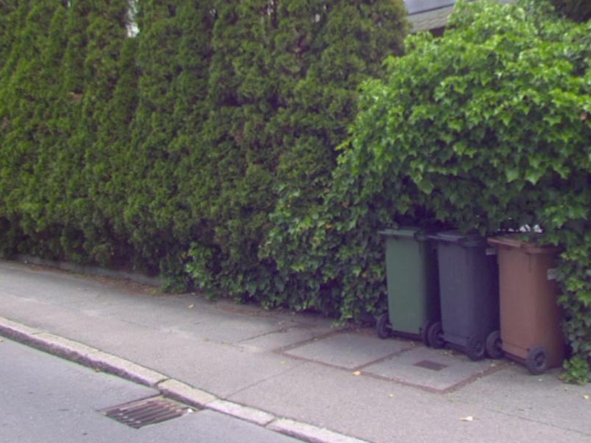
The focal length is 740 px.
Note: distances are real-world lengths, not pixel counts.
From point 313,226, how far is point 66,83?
489 centimetres

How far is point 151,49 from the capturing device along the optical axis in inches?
328

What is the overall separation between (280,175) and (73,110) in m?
3.78

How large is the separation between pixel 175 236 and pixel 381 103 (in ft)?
11.2

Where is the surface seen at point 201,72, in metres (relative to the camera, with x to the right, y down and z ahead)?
(-0.99, -1.55, 7.86)

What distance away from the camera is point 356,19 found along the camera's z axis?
638 cm

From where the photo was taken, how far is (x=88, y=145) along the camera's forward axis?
9.27 meters

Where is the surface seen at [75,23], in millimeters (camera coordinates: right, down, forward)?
(-2896, -2539, 9736)

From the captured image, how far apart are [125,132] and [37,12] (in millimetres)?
2960

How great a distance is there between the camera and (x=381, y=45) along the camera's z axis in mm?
6501

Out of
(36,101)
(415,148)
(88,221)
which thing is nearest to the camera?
(415,148)

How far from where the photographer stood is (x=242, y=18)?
23.4ft

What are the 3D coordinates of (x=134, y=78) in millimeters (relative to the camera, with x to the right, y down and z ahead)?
(-1925, -1677, 8896)

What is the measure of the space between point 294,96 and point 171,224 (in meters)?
2.23

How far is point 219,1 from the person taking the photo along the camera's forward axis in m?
7.43

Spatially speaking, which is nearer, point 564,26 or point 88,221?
point 564,26

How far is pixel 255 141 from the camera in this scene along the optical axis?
279 inches

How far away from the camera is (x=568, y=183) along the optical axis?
4.86m

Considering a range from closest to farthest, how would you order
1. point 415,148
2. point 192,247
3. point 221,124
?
1. point 415,148
2. point 221,124
3. point 192,247

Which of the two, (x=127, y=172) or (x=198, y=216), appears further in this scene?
(x=127, y=172)

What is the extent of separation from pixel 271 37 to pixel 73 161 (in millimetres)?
3796

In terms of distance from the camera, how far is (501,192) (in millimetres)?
5136

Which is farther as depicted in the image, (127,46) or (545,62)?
(127,46)
